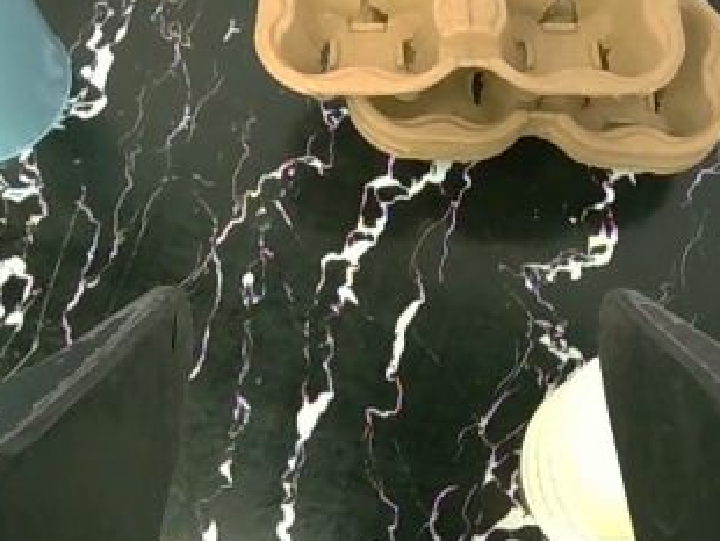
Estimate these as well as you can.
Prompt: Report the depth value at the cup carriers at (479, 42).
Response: 44.1 centimetres from the camera.

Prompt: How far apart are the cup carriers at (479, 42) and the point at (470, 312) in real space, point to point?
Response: ~15.9 centimetres

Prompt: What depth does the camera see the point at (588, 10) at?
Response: The camera is 48.8 centimetres from the point at (588, 10).

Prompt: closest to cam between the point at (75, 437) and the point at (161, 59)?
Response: The point at (75, 437), by the look of it.

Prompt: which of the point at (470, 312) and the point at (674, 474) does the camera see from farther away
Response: The point at (470, 312) is deeper.

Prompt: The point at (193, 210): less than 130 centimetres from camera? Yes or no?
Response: Yes.

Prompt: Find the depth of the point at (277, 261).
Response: Maybe 53.1 centimetres.

